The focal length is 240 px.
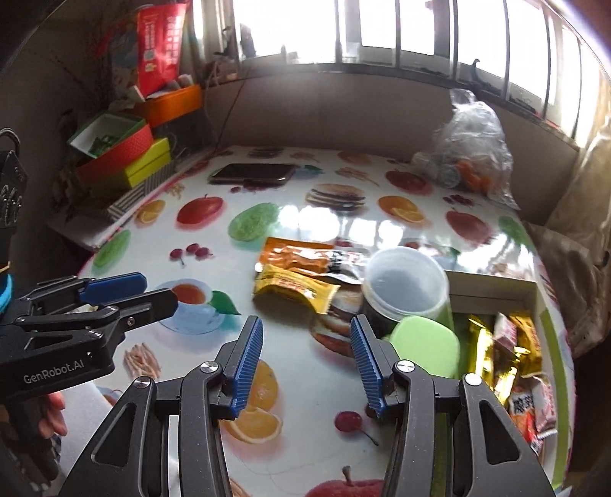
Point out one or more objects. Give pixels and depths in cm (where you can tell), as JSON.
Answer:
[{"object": "clear lid", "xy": [405, 283]}, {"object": "orange packet", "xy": [302, 256], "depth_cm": 26.2}, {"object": "open cardboard box", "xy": [493, 294], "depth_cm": 20.0}, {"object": "yellow packet", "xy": [294, 287], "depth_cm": 21.8}, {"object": "green-lidded container", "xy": [424, 346], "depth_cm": 12.4}]

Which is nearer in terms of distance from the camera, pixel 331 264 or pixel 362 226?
pixel 331 264

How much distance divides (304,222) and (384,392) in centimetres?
27.1

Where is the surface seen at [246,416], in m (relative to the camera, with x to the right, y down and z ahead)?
(-0.046, 0.124, 0.152)

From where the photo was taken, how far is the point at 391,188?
0.381 meters

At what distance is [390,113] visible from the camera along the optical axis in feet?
1.459

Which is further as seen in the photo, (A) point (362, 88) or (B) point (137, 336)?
(A) point (362, 88)

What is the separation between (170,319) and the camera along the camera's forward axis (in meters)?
0.215

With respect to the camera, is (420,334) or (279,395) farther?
(279,395)

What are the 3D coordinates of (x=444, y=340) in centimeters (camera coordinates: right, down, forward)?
(8.9, 5.1, 12.5)

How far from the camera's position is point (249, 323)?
10.9 cm

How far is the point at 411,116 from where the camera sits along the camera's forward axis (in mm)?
431

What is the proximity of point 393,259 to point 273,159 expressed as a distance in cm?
40.9

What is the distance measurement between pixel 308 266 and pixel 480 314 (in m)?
0.198

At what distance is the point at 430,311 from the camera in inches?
5.67

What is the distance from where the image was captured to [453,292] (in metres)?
0.211

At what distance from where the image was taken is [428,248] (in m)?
0.271

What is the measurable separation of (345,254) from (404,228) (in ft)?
0.344
